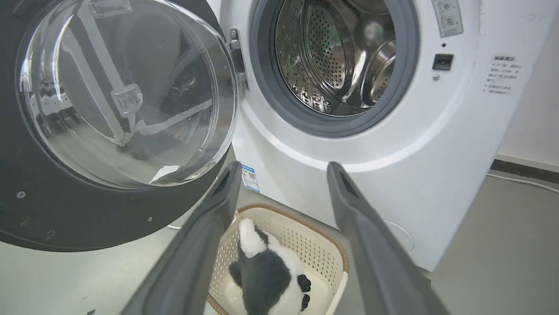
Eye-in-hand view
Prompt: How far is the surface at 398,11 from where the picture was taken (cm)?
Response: It's about 28.8cm away.

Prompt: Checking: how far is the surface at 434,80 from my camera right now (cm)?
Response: The surface at 434,80 sits about 30.5cm away.

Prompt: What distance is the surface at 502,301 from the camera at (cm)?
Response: About 42.7cm.

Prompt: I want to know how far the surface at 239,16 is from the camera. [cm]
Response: Looks like 46.0cm.

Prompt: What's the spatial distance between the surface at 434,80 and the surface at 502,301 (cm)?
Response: Somewhere around 51.9cm.

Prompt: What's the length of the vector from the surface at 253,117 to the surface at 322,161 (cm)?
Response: Estimated: 22.0cm.

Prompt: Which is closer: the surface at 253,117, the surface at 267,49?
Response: The surface at 267,49 is nearer.

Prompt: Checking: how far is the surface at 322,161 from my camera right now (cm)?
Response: Maybe 51.9cm.

